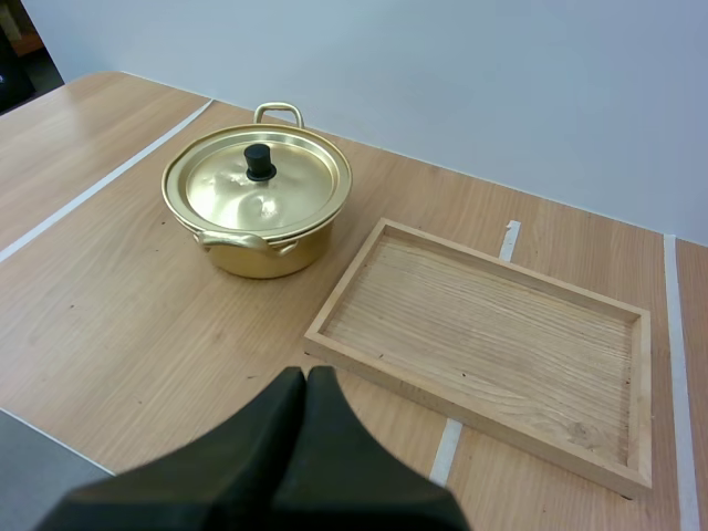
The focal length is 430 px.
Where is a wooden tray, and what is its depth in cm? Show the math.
Location: (537, 360)
Endpoints: (345, 272), (650, 410)
Size in the image = sqrt((650 - 345)^2 + (410 - 272)^2) = 335 px
Real size ≈ 25.9 cm
Distance from the camera = focal length * real size / size in the image = 430 * 25.9 / 335 = 33.2 cm
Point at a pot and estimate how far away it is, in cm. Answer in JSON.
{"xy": [259, 190], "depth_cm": 37.7}
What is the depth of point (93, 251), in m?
0.42
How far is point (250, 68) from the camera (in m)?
0.56
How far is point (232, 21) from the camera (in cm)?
52.4
